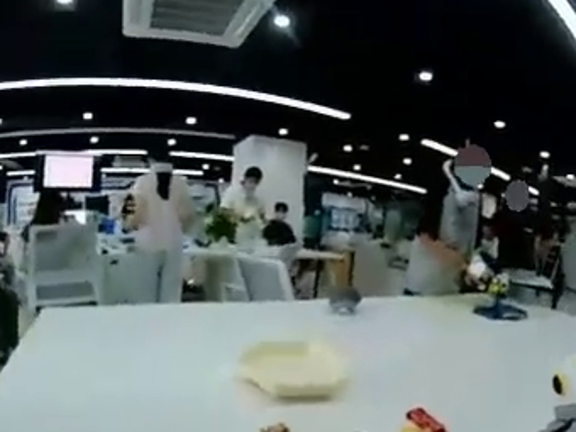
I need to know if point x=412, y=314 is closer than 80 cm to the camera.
No
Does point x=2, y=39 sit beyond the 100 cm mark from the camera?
Yes
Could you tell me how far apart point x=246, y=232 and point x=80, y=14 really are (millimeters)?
Approx. 2821 mm
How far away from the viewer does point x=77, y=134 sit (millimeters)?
Approx. 5320 mm
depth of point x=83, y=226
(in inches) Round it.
Approx. 81 in
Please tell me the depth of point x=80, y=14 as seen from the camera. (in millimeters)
Approx. 2464 mm
